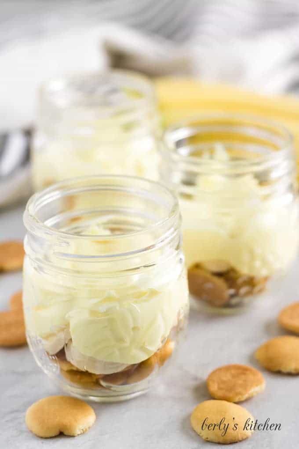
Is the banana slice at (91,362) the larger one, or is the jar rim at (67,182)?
The jar rim.
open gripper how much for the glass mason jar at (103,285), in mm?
81 mm.
